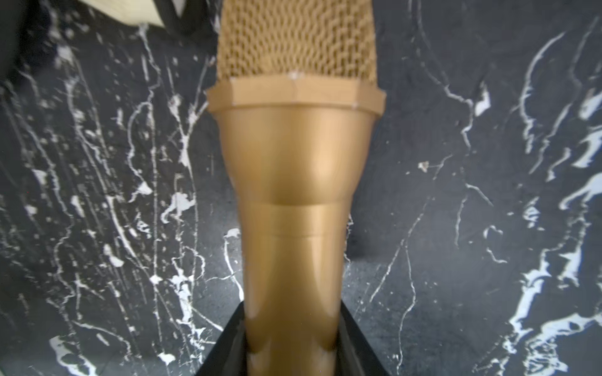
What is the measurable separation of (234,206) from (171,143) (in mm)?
39

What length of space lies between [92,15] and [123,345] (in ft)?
0.576

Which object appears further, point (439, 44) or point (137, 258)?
point (137, 258)

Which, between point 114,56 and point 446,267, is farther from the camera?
point 446,267

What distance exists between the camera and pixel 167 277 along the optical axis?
121 mm

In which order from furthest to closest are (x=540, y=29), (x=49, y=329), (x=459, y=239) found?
(x=49, y=329), (x=459, y=239), (x=540, y=29)

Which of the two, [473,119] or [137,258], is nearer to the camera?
[473,119]

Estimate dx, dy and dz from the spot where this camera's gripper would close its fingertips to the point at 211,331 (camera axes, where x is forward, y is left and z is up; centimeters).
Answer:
(3.7, 5.2, -3.2)

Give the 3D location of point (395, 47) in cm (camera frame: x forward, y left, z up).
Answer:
(8.1, -4.0, 5.2)

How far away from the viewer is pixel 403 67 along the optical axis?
0.272 feet

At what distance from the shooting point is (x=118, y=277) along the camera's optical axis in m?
0.123

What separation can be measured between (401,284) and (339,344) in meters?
0.056

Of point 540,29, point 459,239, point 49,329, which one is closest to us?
point 540,29

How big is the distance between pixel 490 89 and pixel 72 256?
220mm

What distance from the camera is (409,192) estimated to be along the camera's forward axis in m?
0.098

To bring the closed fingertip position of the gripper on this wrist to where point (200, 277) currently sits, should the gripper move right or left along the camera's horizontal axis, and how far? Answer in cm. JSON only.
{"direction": "left", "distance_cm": 5.3}

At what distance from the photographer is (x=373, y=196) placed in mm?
100

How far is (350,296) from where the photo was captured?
11.8 centimetres

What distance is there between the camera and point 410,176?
9.6 centimetres

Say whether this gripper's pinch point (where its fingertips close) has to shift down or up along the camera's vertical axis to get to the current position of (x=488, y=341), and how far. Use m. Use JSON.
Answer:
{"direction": "down", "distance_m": 0.032}

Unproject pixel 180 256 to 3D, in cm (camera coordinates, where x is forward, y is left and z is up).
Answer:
(11.6, 6.1, -3.4)

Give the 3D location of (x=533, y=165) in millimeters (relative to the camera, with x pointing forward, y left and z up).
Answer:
(92, -105, 10)

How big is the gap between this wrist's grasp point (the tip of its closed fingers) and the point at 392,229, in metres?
0.060

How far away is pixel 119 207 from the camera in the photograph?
10.9cm

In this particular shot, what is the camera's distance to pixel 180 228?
0.363ft

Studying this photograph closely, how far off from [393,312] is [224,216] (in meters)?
0.107

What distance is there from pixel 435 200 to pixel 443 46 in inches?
2.35
